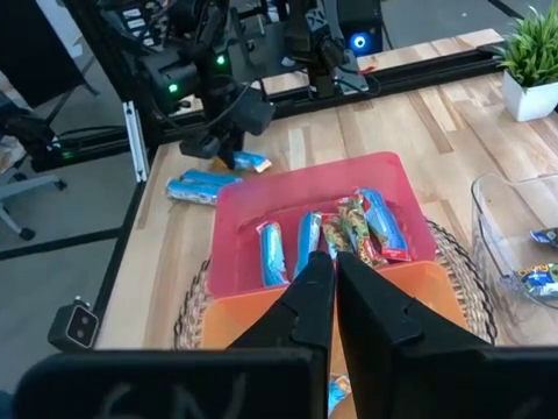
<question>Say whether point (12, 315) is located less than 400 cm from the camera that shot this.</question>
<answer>Yes.</answer>
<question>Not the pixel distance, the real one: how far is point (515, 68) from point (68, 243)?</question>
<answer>204.4 cm.</answer>
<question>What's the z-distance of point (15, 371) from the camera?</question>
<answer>150.0 cm.</answer>
